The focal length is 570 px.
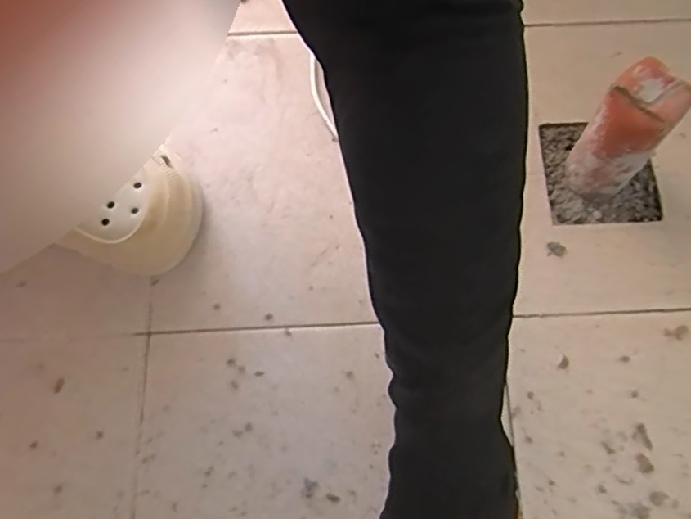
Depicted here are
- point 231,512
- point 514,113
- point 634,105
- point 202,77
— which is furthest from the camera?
point 202,77

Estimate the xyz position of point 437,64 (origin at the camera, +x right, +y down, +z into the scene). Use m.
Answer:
(0.038, -0.080, 0.233)

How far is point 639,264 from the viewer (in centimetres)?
48.4

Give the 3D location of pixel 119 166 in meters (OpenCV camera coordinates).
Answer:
(-0.207, -0.086, 0.542)

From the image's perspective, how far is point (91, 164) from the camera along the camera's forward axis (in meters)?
0.54

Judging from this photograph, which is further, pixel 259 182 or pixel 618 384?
pixel 259 182

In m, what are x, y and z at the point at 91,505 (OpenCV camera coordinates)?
(-0.196, 0.190, 0.457)

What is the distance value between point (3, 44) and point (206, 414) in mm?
350

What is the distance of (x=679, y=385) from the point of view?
1.492 feet

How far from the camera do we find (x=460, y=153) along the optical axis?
253 millimetres

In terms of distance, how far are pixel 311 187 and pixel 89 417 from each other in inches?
10.59

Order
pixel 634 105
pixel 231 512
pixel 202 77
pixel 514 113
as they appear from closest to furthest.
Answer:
pixel 514 113 < pixel 634 105 < pixel 231 512 < pixel 202 77

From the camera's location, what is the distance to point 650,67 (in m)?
0.40

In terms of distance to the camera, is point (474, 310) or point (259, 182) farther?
point (259, 182)

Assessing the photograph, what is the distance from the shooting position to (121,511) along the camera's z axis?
0.45 meters

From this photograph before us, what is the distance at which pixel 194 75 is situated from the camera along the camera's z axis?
1.612 ft

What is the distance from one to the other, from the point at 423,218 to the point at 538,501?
0.29 m

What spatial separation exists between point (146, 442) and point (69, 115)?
0.29 meters

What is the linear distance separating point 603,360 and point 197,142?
0.41m

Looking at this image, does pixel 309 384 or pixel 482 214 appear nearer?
pixel 482 214

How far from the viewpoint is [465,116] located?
245 mm

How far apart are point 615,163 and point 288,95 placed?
304 millimetres

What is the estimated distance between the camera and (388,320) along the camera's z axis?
276 mm
